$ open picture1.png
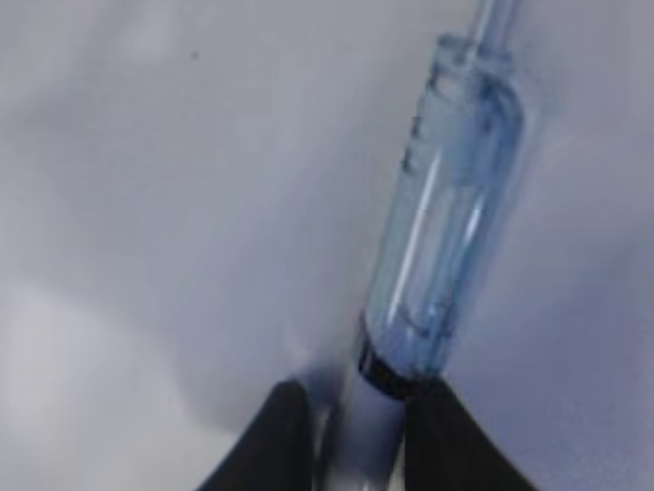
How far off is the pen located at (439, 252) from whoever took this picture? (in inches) 4.1
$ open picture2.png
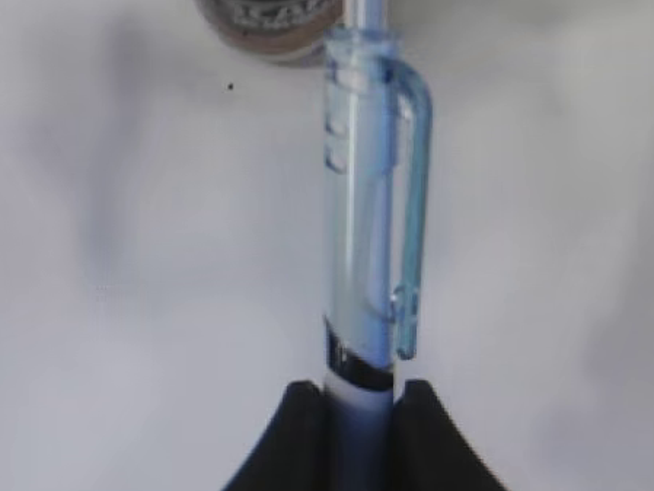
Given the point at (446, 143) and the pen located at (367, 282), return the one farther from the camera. point at (446, 143)
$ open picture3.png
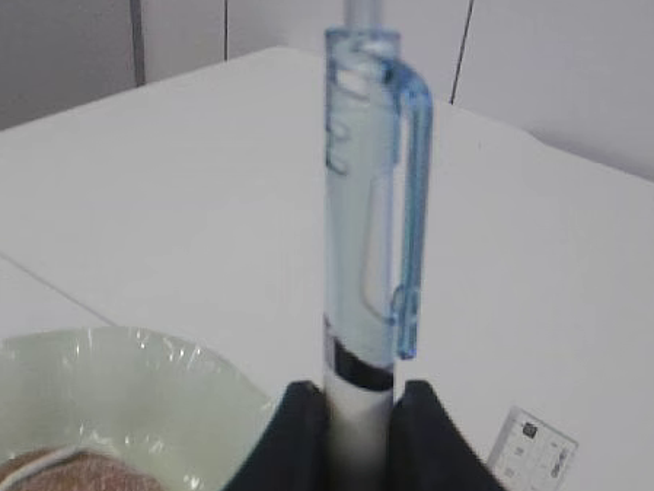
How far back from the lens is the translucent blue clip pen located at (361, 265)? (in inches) 3.9
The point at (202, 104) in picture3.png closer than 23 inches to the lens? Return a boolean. false
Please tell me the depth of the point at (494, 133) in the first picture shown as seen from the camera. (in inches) 3.9
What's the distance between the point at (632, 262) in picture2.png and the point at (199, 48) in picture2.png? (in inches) 7.0
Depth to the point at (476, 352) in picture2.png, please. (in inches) 10.4
